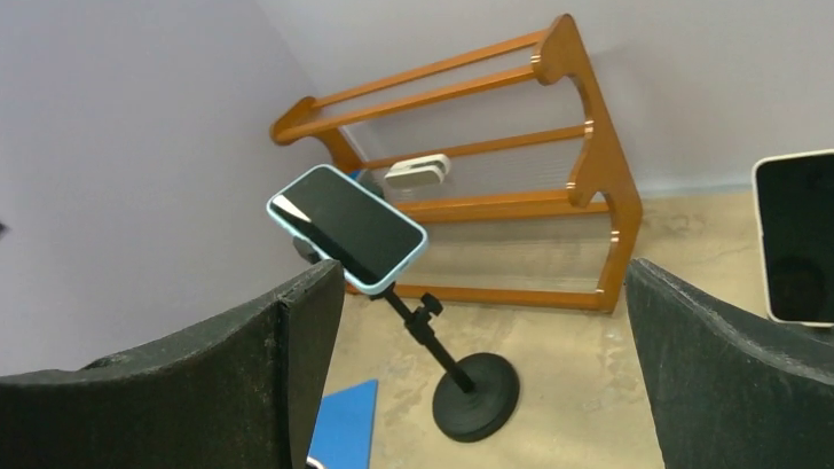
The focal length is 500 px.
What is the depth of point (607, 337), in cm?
58.1
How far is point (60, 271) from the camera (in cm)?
60.7
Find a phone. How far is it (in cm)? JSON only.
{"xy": [805, 195], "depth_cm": 41.6}
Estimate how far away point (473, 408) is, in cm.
57.0
